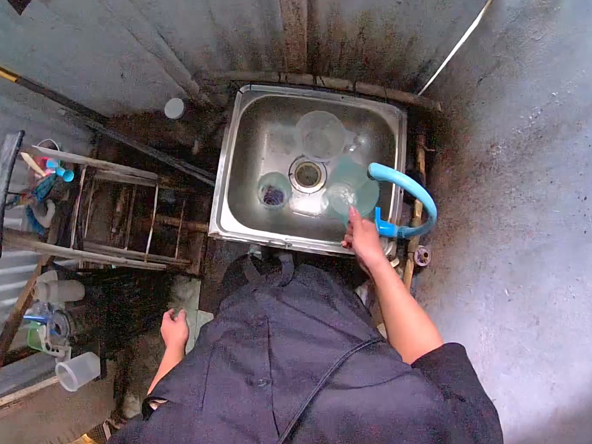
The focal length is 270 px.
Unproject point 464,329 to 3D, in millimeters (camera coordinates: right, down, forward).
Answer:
(334, 203, 408)

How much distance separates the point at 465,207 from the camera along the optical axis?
492 millimetres

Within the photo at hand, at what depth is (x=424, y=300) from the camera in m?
0.608

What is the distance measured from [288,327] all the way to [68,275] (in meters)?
1.020

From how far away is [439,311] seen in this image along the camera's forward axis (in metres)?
0.524

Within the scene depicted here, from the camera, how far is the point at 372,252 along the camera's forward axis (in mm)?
491

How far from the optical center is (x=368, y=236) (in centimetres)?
51.3

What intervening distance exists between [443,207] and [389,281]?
0.284 m

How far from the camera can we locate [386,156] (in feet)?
2.367

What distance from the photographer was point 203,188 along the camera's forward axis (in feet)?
4.038

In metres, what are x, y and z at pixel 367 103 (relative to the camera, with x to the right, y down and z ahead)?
(0.213, -0.332, 0.686)

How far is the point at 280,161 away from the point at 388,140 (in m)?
0.324

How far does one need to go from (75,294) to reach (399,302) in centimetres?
110.7

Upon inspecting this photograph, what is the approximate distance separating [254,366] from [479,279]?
418 millimetres

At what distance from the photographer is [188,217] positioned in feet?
4.058

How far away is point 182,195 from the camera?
46.91 inches

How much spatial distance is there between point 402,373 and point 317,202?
589mm

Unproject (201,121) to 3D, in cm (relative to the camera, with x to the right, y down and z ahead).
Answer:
(-40.4, -44.4, 105.2)
